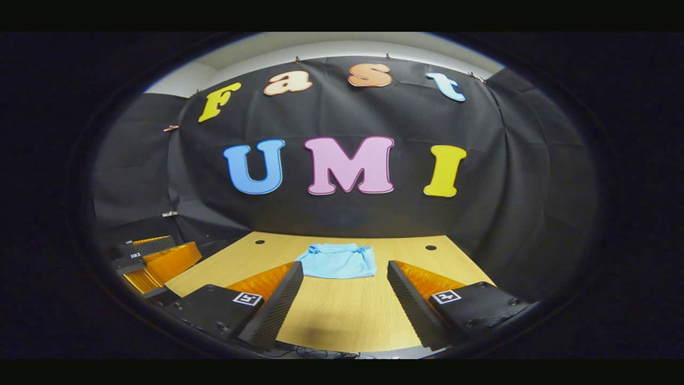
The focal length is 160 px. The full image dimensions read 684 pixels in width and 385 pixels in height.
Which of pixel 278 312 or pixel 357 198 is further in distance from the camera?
pixel 357 198

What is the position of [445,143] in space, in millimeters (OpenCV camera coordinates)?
(466, -319, 554)

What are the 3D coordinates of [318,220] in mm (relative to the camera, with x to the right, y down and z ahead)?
(-121, 86, 805)

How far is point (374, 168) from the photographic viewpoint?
0.651 m

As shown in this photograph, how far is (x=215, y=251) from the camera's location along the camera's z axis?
2.341 ft

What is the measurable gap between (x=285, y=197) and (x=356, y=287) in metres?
0.560

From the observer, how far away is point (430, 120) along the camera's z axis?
1.704 feet

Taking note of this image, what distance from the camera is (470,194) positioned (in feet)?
2.116

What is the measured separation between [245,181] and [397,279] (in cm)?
81.7

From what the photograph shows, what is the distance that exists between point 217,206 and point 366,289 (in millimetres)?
868

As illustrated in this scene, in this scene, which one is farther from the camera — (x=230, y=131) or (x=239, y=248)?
(x=239, y=248)

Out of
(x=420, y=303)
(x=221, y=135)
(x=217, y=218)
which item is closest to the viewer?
(x=420, y=303)

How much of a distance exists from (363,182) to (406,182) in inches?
7.63

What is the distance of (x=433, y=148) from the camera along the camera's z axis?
0.577 metres

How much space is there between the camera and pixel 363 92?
0.514m

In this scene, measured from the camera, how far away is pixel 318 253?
729mm

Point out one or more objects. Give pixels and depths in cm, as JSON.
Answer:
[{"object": "table", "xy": [342, 315], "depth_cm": 36.1}]

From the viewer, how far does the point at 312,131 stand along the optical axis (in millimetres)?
614
